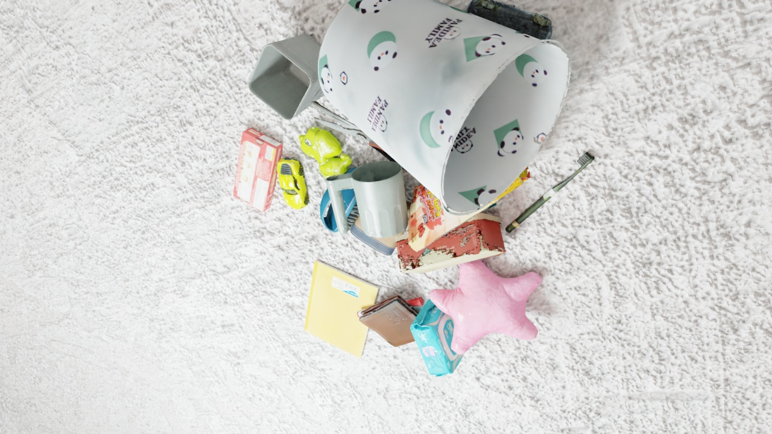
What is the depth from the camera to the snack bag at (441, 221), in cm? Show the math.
Edge pixels: (408, 244), (527, 168)
Actual size across the view ≈ 21.7 cm
Size in pixels = √((527 − 408)² + (244 − 168)²) = 141 px
Focal length ≈ 550 px
Distance = focal length × actual size / size in pixels = 550 × 21.7 / 141 = 84.6 cm
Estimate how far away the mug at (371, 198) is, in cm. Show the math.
Edge pixels: (330, 199), (405, 199)
Actual size across the view ≈ 12.3 cm
Size in pixels = 405 − 330 = 75 px
Distance = focal length × actual size / size in pixels = 550 × 12.3 / 75 = 90.2 cm
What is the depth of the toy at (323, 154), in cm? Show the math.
Edge pixels: (308, 128), (344, 173)
Actual size across the view ≈ 10.0 cm
Size in pixels = √((344 − 308)² + (173 − 128)²) = 58 px
Distance = focal length × actual size / size in pixels = 550 × 10.0 / 58 = 94.8 cm
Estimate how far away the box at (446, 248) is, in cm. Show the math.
Edge pixels: (397, 256), (501, 231)
Actual size across the view ≈ 17.5 cm
Size in pixels = √((501 − 397)² + (256 − 231)²) = 107 px
Distance = focal length × actual size / size in pixels = 550 × 17.5 / 107 = 90.0 cm
